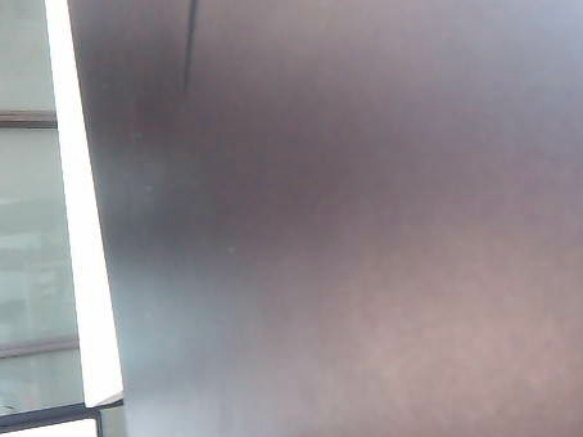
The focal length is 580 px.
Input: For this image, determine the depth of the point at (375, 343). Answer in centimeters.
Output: Approx. 7.3 cm.
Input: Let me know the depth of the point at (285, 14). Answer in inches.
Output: Approx. 3.6 in.
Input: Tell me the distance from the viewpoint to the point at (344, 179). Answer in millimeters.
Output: Approx. 78 mm.
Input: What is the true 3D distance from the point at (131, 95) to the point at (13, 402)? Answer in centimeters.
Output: Approx. 240.1 cm.
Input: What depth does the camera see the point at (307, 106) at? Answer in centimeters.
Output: Approx. 8.7 cm.
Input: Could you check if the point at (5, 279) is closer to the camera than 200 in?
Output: Yes.
